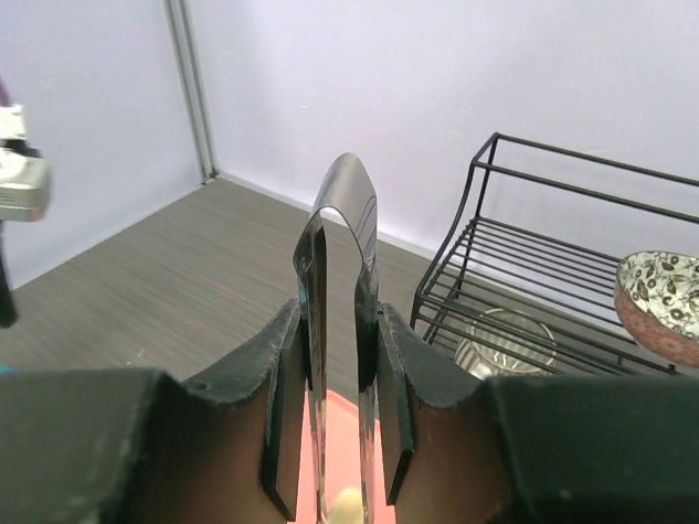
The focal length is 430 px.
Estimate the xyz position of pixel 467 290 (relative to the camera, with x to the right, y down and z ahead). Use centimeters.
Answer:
(17.0, 4.1, 62.1)

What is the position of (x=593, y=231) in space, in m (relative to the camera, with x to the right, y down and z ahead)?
(0.313, -0.040, 0.549)

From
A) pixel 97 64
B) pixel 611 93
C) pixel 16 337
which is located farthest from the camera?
pixel 97 64

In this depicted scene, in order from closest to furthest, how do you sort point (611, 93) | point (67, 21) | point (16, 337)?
point (611, 93) → point (16, 337) → point (67, 21)

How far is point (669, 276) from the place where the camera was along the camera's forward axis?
0.386m

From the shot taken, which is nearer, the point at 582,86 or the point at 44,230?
the point at 582,86

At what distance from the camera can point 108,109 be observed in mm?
694

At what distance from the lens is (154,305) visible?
0.588m

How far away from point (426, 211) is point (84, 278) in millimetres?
520

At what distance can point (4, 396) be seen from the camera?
39 millimetres

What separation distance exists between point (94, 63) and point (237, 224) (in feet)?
1.051

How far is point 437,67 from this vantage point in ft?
1.801

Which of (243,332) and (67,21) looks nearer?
(243,332)

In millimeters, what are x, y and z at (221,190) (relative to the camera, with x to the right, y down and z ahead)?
(-244, -137, 823)

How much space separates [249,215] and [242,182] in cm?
12.9

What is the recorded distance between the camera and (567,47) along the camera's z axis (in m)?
0.461

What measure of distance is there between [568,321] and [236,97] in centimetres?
65.1

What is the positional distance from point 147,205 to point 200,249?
227 millimetres

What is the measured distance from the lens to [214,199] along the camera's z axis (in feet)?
2.618

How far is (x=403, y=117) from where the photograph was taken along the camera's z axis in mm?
612

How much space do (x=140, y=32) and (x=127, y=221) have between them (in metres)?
0.323

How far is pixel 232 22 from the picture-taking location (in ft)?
2.264

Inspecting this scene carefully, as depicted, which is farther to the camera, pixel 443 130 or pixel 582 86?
pixel 443 130
